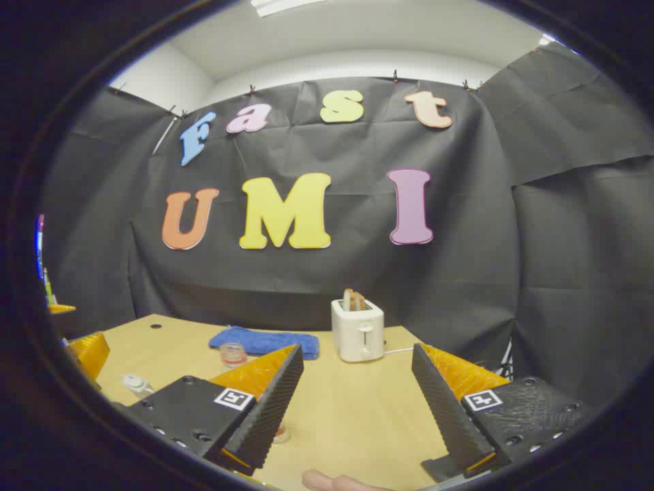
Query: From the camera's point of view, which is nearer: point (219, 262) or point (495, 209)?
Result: Point (495, 209).
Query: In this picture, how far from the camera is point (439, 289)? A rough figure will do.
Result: 695 millimeters or so.
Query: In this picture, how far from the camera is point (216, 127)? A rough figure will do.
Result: The camera is 914 millimeters from point (216, 127).
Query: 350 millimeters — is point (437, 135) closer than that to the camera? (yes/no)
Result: No.
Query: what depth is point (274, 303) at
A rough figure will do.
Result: I'd estimate 767 millimeters.
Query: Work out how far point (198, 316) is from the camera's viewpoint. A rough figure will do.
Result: About 783 millimeters.
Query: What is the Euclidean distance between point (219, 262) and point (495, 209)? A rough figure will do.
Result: Best guess: 1067 millimeters.
